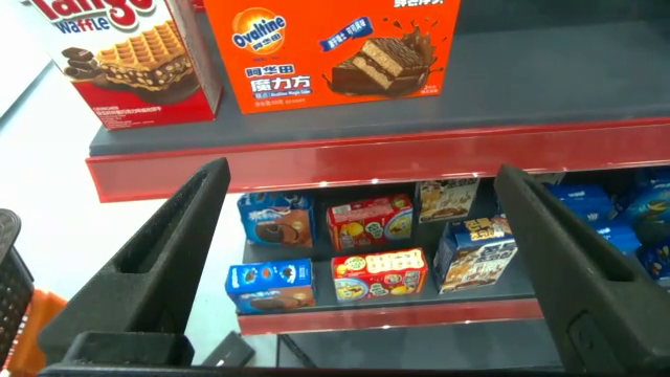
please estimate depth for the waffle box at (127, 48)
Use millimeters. about 226 millimeters
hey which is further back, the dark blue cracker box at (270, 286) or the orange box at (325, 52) the dark blue cracker box
